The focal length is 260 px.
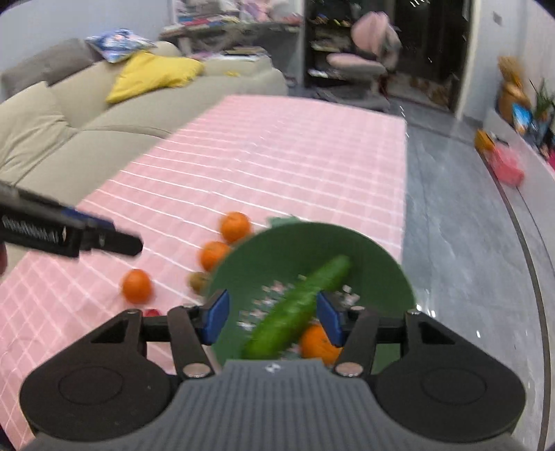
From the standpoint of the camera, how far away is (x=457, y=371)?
1.85 inches

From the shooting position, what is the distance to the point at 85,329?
0.271 metres

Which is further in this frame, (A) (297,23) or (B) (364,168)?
(A) (297,23)

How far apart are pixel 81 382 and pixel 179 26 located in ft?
6.782

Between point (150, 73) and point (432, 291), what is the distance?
1.579 metres

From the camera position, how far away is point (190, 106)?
86.3cm

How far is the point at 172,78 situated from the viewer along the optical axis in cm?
102.8

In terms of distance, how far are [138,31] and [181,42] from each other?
1.179 feet

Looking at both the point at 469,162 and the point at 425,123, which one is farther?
the point at 425,123

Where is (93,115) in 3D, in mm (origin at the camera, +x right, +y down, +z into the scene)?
(-892, -586, 965)

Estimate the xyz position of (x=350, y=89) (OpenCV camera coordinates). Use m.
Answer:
(0.695, -1.312, 2.042)

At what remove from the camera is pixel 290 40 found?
7.022 ft

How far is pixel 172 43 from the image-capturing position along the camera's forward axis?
1351 millimetres

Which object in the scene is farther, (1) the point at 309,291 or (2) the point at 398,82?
(2) the point at 398,82

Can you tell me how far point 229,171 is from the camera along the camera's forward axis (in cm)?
51.0

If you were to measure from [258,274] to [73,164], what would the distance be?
2.358ft

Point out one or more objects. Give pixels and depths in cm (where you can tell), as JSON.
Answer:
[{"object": "cucumber", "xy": [298, 305], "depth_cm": 24.9}, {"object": "green perforated bowl", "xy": [368, 253], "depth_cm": 27.0}, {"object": "orange", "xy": [317, 342], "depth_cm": 23.7}, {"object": "small brown fruit", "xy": [198, 281], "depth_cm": 30.9}, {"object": "beige sofa", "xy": [52, 138]}]

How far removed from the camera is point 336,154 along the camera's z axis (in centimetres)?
55.3
